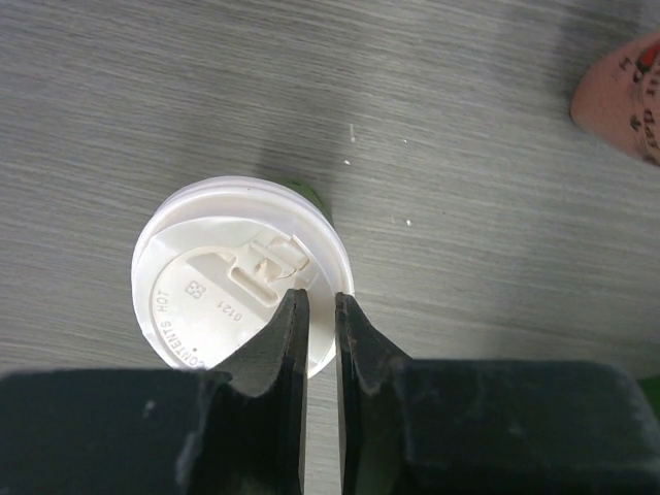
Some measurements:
Input: The spot at pixel [156, 216] or the spot at pixel [155, 162], which one's closer?
Output: spot at pixel [156, 216]
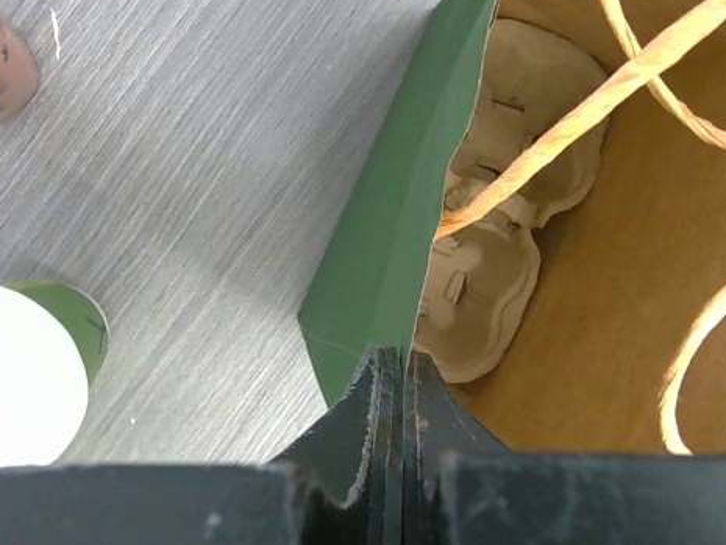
Input: The spot at pixel [356, 409] or the spot at pixel [358, 194], which one's closer?
Output: spot at pixel [356, 409]
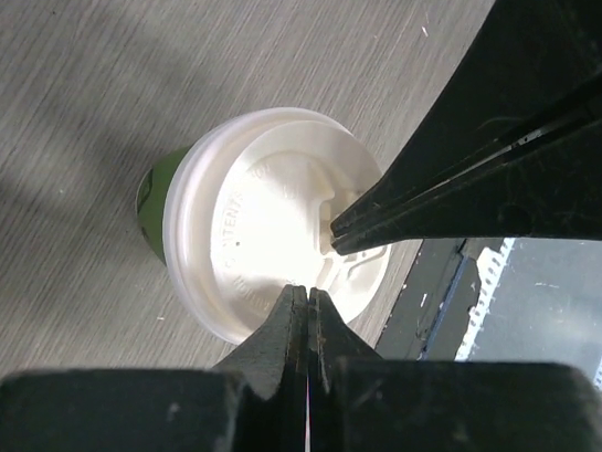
Input: The spot at pixel [270, 351] or the spot at pixel [268, 137], which one's closer?
Output: spot at pixel [270, 351]
